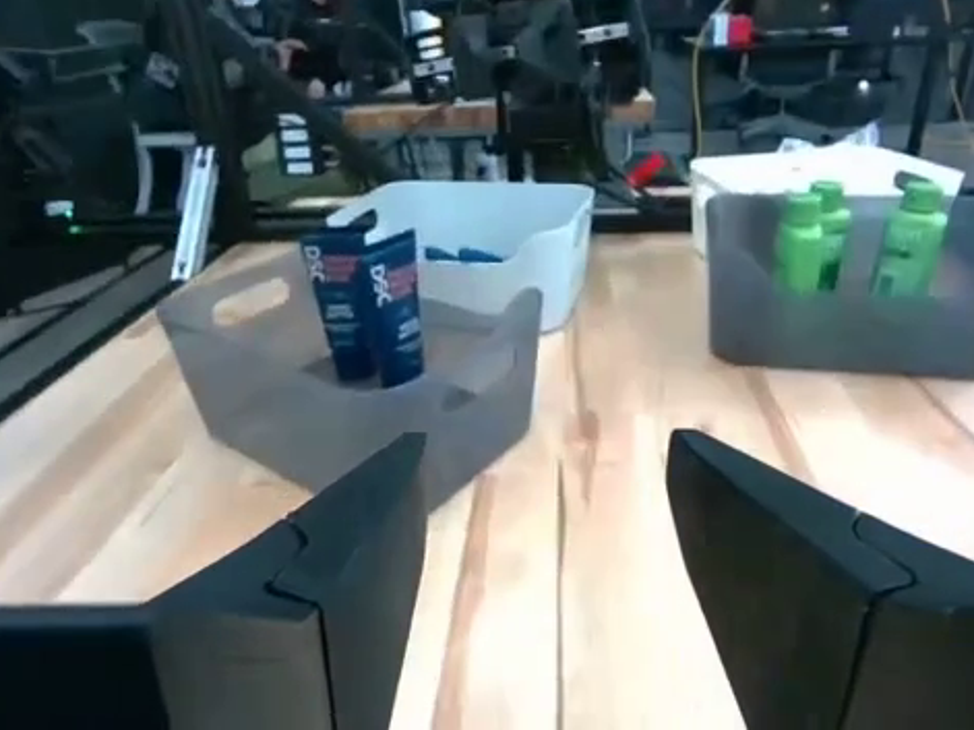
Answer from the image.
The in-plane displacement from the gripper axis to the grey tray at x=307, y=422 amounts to 10 centimetres left and 9 centimetres down.
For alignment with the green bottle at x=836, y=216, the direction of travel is right.
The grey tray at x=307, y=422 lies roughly 23 centimetres from the fingertips.
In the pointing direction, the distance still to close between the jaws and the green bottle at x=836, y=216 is 37 centimetres.
